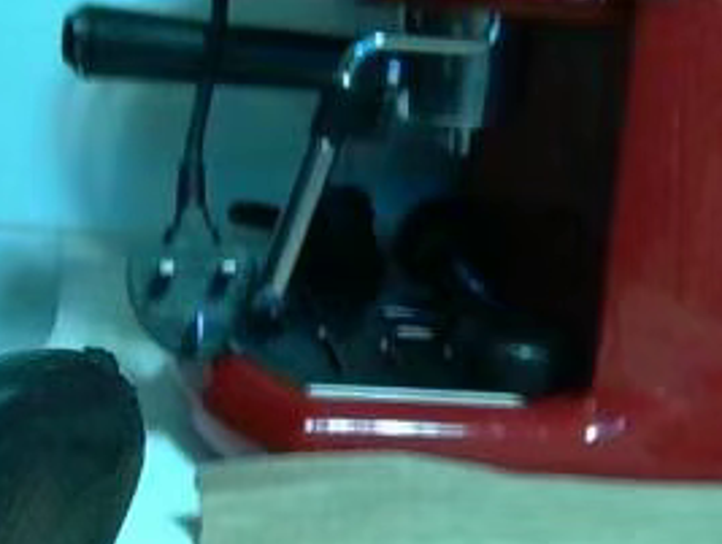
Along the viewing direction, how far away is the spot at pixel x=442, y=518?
From where the picture was taken, the spot at pixel x=442, y=518 is about 359 mm away.
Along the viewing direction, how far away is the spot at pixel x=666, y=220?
From where the picture was taken, the spot at pixel x=666, y=220 is about 363 mm away.
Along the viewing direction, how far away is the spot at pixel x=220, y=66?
From where the picture was taken, the spot at pixel x=220, y=66 is about 419 mm away.
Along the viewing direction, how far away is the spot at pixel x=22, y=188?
From where the picture was taken, the spot at pixel x=22, y=188 is about 557 mm away.
